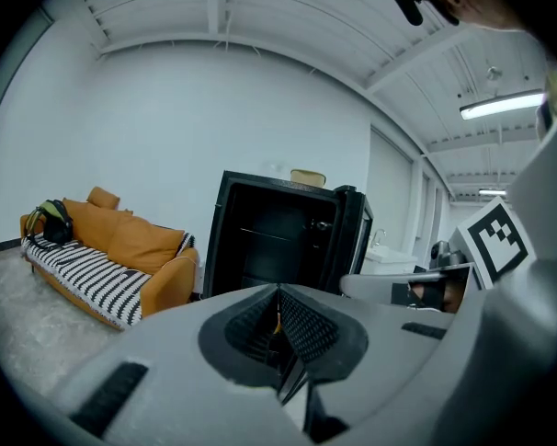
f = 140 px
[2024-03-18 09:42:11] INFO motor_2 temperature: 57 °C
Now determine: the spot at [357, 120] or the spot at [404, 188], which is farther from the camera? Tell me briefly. Farther: the spot at [404, 188]
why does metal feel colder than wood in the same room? metal conducts heat away from your hand faster than wood does.
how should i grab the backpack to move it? lift it by a strap
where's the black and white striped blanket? on the couch
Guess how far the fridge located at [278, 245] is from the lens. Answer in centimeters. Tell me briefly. That's 66.2 centimetres.
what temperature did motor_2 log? 57 °C
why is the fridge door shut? it isn't, it's open
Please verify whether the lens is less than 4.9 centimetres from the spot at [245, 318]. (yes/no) no
